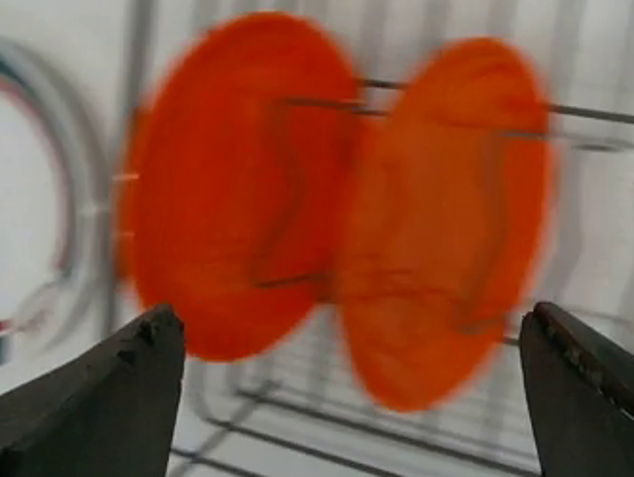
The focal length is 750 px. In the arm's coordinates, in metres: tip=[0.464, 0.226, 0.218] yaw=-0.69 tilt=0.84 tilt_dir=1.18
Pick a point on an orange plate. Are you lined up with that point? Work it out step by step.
Orange plate: at (450, 196)
Spot straight below the gripper: (479, 241)
Offset right in the image ~ -0.008 m
Offset up in the image ~ 0.019 m
Image right, in the arm's axes = (cos(yaw), sin(yaw)) = (cos(-0.69), sin(-0.69)) = (0.771, -0.637)
Image up, in the arm's axes = (-sin(yaw), cos(yaw)) = (0.637, 0.771)
Move = offset right * image right + offset up * image up = -0.008 * (0.771, -0.637) + 0.019 * (0.637, 0.771) = (0.006, 0.020) m
Goal = tip + move = (0.464, 0.226) + (0.006, 0.020) = (0.470, 0.246) m
Length of the move = sqrt(0.006**2 + 0.020**2) = 0.021 m
Lined up (within 0.02 m)? 0.021 >= 0.02, so no
